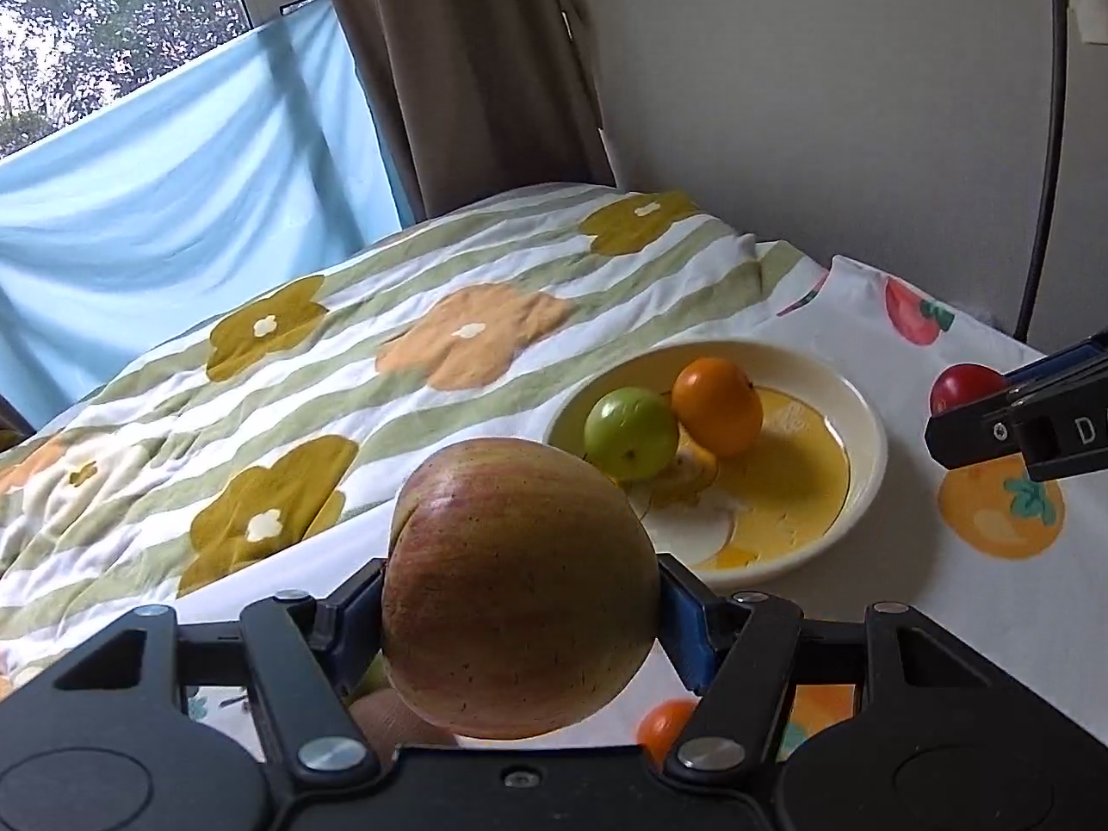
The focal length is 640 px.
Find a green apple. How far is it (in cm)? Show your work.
Pixel: (630, 427)
Endpoints: (584, 434), (677, 434)
Apparent size = 677 − 584 = 93 px
Physical size ≈ 5.3 cm
Depth = focal length × physical size ÷ apparent size = 640 × 5.3 ÷ 93 = 36.5 cm
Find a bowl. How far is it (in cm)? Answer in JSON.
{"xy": [740, 520], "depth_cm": 33.4}
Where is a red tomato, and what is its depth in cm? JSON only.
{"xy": [961, 384], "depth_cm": 17.0}
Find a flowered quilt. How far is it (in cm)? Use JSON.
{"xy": [286, 415], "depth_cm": 89.8}
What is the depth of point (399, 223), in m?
1.637
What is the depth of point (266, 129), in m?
1.369
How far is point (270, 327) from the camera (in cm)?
115.1
